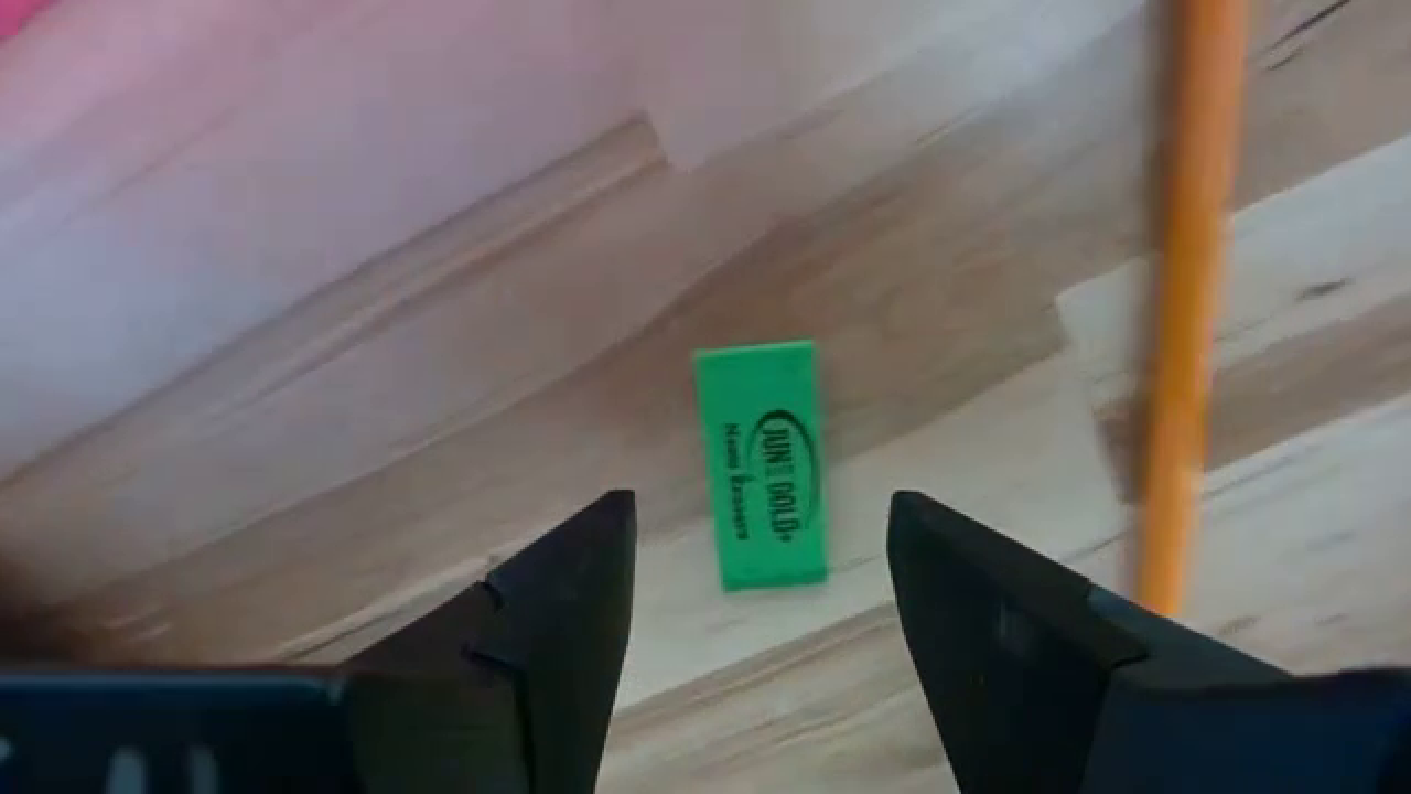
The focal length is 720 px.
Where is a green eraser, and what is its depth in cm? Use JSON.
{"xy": [759, 462], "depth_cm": 13.0}
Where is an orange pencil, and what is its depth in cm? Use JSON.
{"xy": [1185, 287], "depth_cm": 11.9}
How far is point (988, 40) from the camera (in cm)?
10.8
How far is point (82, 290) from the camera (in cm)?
12.3
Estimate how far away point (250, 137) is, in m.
0.114
